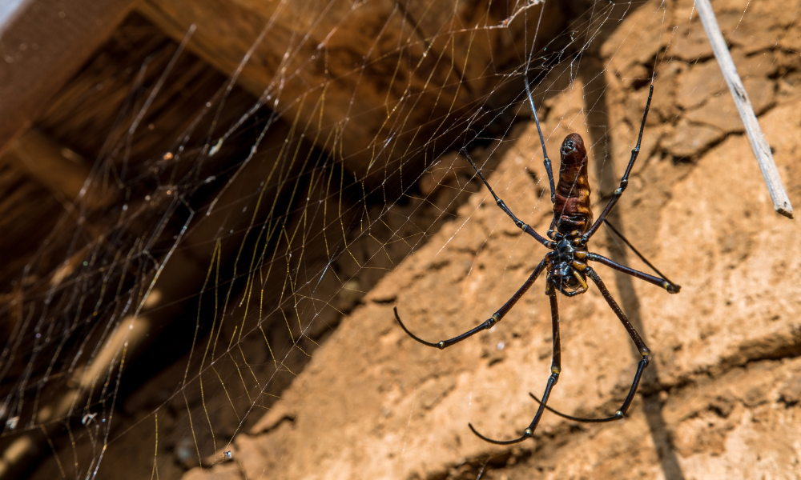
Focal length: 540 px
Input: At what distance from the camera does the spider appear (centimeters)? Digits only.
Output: 17.1
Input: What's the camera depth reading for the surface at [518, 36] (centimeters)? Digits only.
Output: 24.6
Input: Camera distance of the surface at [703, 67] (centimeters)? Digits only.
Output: 21.8
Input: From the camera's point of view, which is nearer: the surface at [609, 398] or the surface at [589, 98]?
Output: surface at [609, 398]
